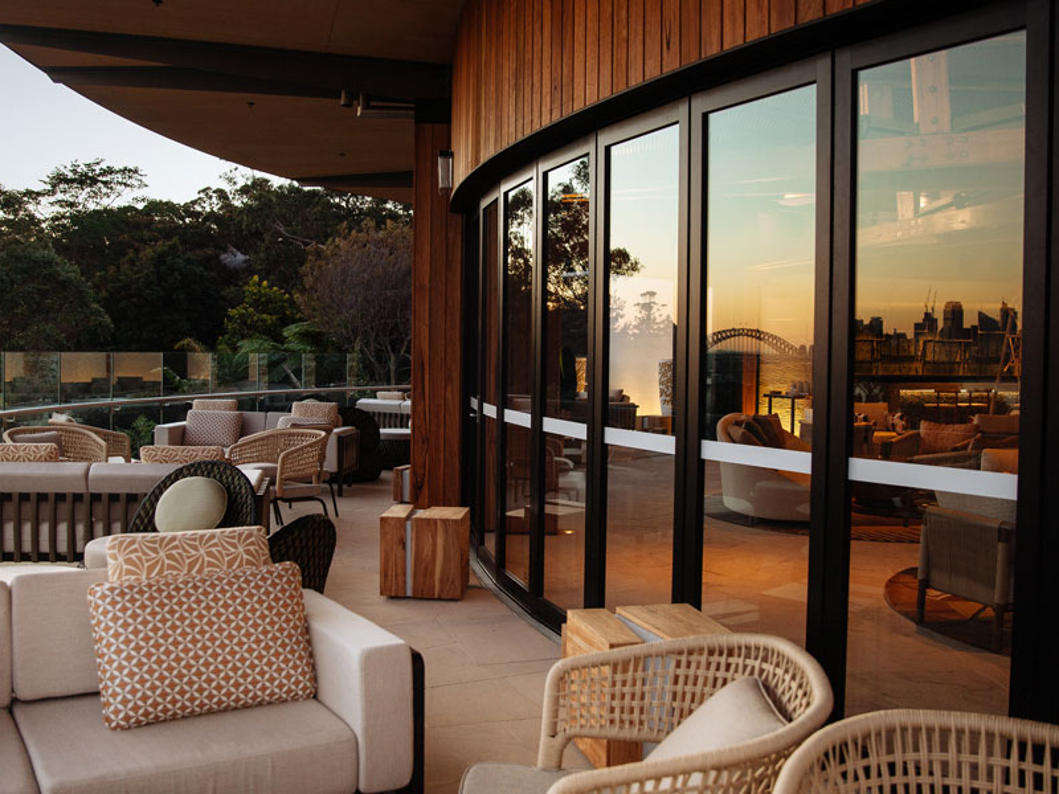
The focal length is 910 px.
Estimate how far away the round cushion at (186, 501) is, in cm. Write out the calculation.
Opposite edges: (156, 504), (228, 504)
Actual size: about 30.2 cm
Apparent size = 228 - 156 = 72 px
Depth = focal length * actual size / apparent size = 910 * 30.2 / 72 = 381.7 cm
